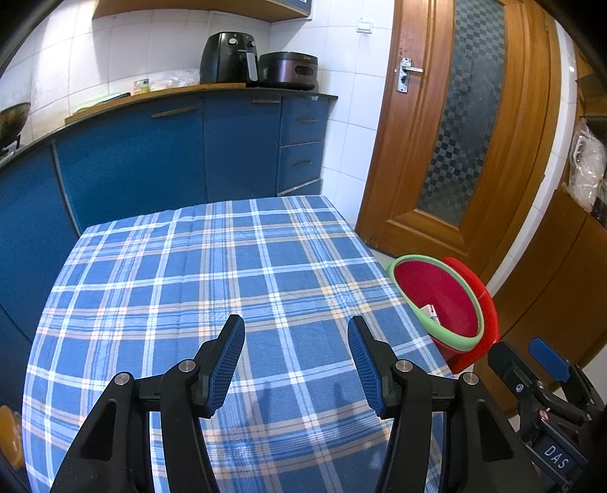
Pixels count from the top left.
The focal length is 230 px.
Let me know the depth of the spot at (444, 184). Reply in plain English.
The spot at (444, 184) sits about 90.3 centimetres away.

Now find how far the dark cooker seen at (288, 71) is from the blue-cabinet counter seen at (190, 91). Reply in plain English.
I get 55.2 centimetres.

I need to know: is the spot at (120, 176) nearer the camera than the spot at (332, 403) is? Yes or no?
No

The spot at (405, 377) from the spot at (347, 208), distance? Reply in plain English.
My estimate is 137.2 centimetres.

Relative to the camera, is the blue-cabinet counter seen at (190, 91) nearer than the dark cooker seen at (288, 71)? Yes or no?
Yes

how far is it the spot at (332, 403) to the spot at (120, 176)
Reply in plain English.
69.3 centimetres or so.

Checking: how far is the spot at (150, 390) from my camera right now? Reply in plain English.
I'd say 6.5 centimetres.

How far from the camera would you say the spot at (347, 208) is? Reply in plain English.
Maybe 137.2 centimetres.

